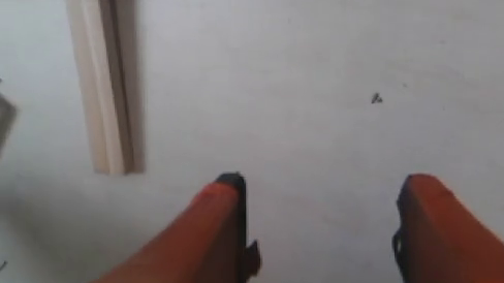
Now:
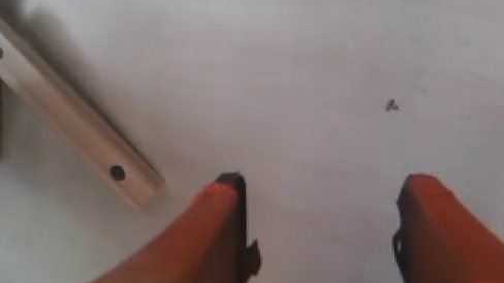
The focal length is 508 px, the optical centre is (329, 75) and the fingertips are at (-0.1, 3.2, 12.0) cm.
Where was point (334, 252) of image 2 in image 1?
[327, 238]
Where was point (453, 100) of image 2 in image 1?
[433, 93]
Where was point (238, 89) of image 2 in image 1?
[230, 87]
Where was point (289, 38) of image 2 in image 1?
[280, 40]
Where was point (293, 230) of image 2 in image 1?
[287, 219]
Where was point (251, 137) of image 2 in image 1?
[243, 132]
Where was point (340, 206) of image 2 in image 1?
[331, 194]
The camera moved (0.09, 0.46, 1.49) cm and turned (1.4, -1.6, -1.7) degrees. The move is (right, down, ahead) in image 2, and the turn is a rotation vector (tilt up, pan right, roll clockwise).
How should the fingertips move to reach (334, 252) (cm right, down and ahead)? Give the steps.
In image 1: (327, 238)
Lens distortion: small
With the camera's turn undone = (327, 238) rotated by (-1.4, 1.6, 1.7) degrees = (336, 252)
Disparity in x = 336 − 334 = 2 px, too small to triangulate
Depth ≈ 21.5 cm
Right of the camera = (x − centre x) × depth ÷ focal length = (334 − 329) × 21.5 ÷ 508 = 0.2 cm
Down from the camera = (y − centre y) × depth ÷ focal length = (252 − 75) × 21.5 ÷ 508 = 7.5 cm
Offset = (right, down, depth) − fingertips = (0.2, 7.5, 21.5) − (-0.1, 3.2, 12.0) = (0.3, 4.3, 9.5) cm
Between the fingers? no
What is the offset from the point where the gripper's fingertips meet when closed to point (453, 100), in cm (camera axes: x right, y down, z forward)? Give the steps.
In image 1: (433, 93)
Lens distortion: small
With the camera's turn undone = (433, 93) rotated by (-1.4, 1.6, 1.7) degrees = (447, 109)
Disparity in y = 109 − 100 = 9 px, too small to triangulate
Depth ≈ 19.0 cm
Right of the camera = (x − centre x) × depth ÷ focal length = (453 − 329) × 19.0 ÷ 508 = 4.6 cm
Down from the camera = (y − centre y) × depth ÷ focal length = (100 − 75) × 19.0 ÷ 508 = 0.9 cm
Offset = (right, down, depth) − fingertips = (4.6, 0.9, 19.0) − (-0.1, 3.2, 12.0) = (4.7, -2.3, 7.0) cm
Between the fingers? no
